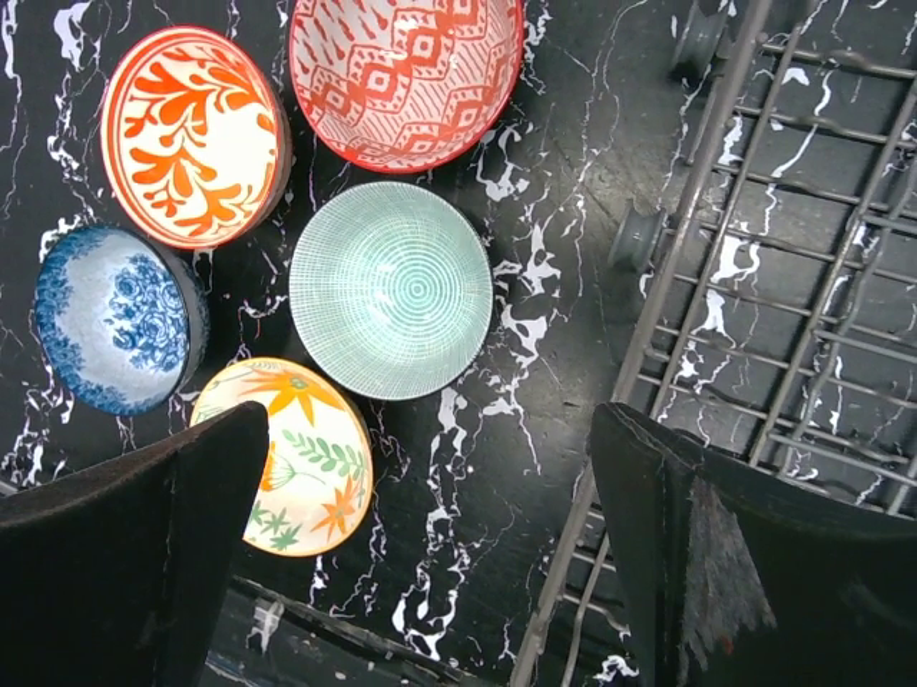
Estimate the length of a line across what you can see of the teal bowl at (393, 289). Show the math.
Physical size ≈ 11.1 cm
Edges: (391, 182), (391, 400)
Size in the image = 400 − 182 = 218 px
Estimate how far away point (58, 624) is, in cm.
6.9
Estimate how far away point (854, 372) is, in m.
0.286
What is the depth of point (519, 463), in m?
0.344
